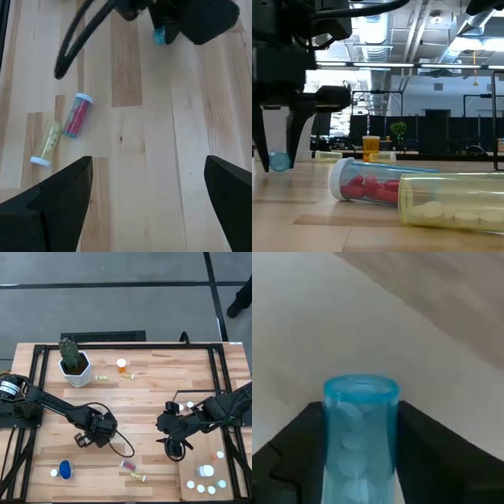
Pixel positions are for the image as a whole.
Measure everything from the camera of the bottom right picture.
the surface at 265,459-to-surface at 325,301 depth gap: 0.037 m
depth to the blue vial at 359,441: 0.097 m
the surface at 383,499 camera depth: 0.104 m
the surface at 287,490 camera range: 0.054 m
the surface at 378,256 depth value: 0.099 m
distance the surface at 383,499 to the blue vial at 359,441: 0.021 m
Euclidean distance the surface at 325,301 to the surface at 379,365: 0.027 m
